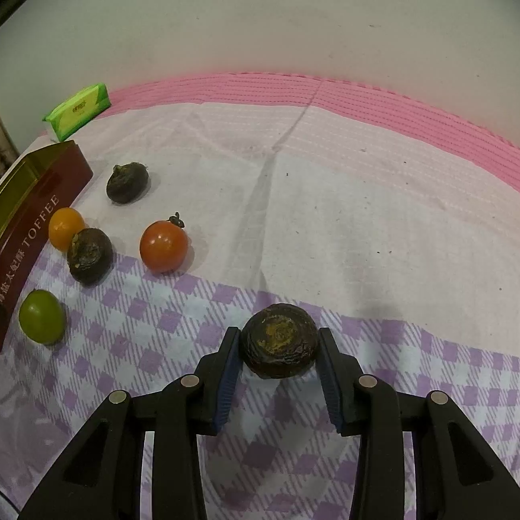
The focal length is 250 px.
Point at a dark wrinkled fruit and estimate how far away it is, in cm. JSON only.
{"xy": [279, 338], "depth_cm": 10.6}
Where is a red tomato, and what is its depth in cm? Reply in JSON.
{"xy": [163, 241], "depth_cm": 13.0}
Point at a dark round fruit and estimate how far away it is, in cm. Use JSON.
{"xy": [90, 253], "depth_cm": 13.2}
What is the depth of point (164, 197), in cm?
18.2
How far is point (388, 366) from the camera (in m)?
0.12
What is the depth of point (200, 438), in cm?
10.0
